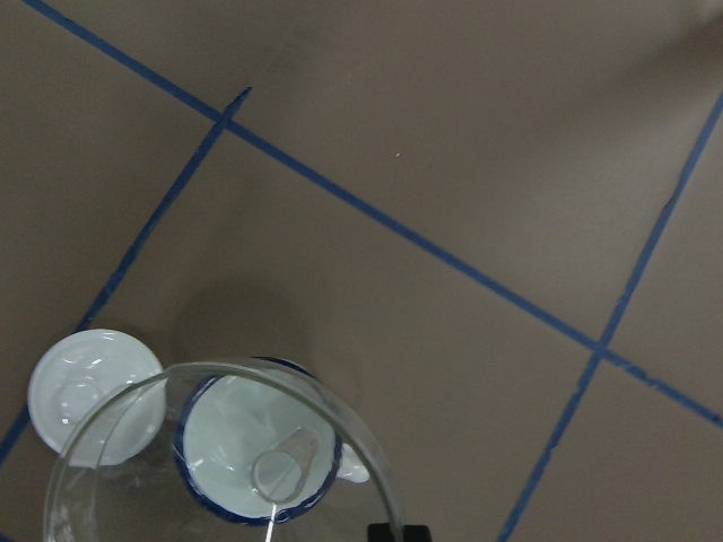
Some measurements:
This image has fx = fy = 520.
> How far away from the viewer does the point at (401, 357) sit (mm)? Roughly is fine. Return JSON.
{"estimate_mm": 467}
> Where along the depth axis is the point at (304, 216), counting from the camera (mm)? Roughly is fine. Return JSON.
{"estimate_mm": 472}
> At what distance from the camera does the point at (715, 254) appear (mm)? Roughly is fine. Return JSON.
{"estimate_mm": 502}
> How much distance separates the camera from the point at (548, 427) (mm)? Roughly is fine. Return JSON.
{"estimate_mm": 471}
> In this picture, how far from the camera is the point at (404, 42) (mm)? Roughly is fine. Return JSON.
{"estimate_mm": 498}
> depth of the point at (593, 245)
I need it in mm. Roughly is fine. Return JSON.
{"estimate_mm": 492}
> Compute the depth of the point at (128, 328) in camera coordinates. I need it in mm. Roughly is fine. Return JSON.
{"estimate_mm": 450}
